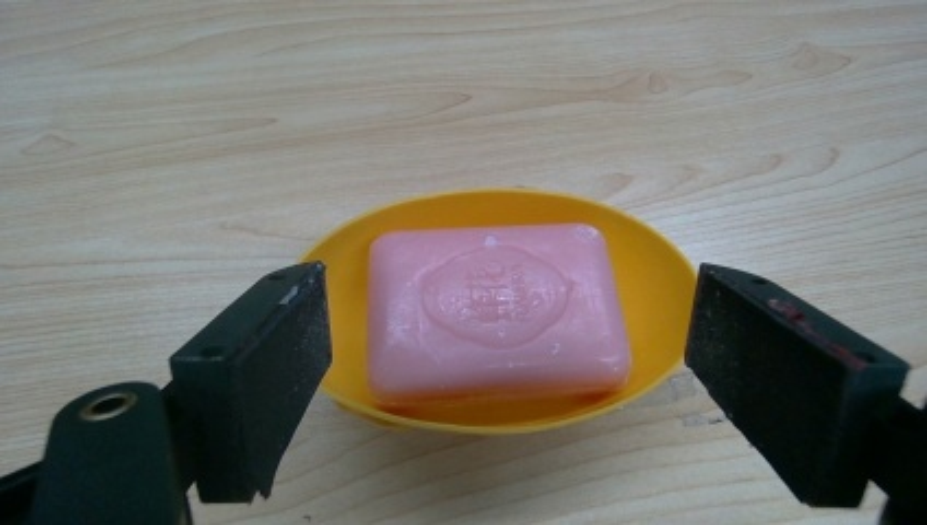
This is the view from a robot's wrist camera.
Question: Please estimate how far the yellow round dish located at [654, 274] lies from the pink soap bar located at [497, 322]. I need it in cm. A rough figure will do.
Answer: 6 cm

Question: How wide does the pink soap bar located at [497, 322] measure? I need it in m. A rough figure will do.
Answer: 0.05 m

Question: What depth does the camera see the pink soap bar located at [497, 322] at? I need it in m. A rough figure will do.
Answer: 0.14 m

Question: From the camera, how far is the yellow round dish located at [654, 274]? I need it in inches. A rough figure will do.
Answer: 6 in

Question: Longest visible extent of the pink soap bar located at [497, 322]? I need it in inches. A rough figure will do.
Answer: 3 in

